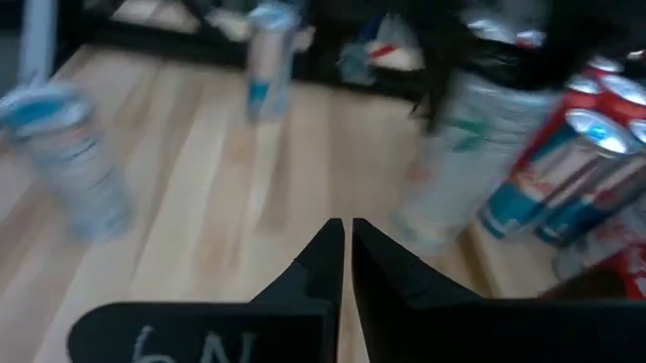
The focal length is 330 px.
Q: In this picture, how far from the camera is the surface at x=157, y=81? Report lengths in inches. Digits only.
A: 18.1
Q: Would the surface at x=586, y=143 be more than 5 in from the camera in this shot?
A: yes
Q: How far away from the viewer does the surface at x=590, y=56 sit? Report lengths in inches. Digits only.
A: 6.3
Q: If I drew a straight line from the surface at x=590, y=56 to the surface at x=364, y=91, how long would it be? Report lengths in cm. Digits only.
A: 39.9
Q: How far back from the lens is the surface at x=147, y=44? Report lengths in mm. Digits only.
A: 485
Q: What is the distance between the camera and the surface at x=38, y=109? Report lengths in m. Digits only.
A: 0.214
